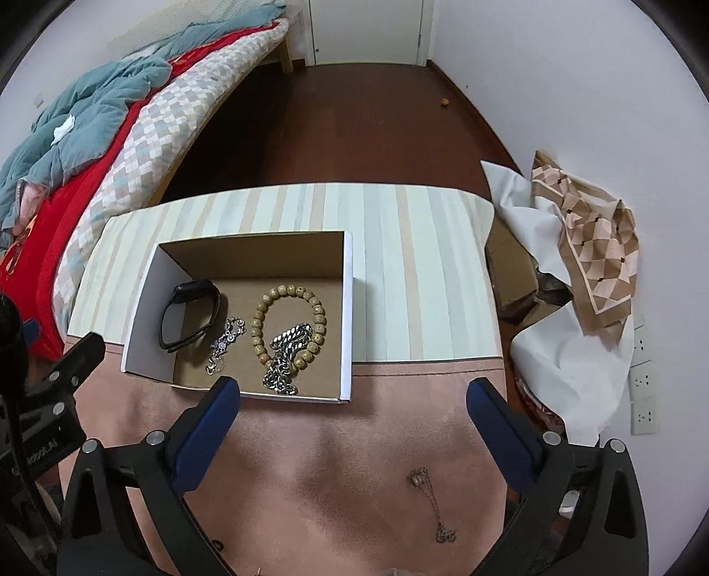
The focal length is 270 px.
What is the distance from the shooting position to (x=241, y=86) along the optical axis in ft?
4.612

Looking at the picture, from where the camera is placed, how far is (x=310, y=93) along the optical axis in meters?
1.264

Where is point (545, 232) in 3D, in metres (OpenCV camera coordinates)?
(0.490, -0.173, 0.550)

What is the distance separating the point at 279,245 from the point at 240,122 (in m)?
1.430

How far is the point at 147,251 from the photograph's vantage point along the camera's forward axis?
28.4 centimetres

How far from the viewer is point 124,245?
0.950 ft

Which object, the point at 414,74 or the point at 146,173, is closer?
the point at 146,173

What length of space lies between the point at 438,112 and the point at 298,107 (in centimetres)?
76.5

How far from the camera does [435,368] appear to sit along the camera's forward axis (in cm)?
22.6

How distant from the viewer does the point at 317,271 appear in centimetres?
24.8

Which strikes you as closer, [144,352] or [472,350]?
[144,352]

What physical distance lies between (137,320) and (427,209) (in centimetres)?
31.6

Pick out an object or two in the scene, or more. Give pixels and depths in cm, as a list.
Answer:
- pink cloth [355,452]: 19.9 cm
- cardboard box [348,319]: 16.9 cm

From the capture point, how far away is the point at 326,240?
0.206 metres

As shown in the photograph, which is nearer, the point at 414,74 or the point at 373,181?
the point at 373,181

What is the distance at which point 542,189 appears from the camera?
577mm

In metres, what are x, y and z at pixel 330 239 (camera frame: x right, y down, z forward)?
(-0.017, -0.047, 0.206)

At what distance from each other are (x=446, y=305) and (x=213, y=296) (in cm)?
22.4
